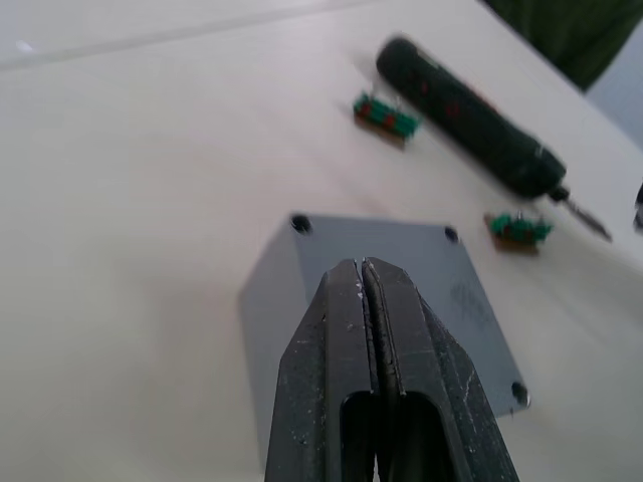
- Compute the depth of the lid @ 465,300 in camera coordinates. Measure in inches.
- 5.9 in, roughly.
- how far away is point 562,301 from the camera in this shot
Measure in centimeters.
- Roughly 27.9 cm from the viewpoint.
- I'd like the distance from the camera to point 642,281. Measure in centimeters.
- 35.2 cm, roughly.
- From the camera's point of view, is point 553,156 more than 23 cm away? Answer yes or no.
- yes
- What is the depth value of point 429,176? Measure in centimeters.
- 28.4 cm, roughly.
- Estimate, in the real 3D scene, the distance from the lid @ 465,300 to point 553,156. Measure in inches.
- Just about 8.6 in.
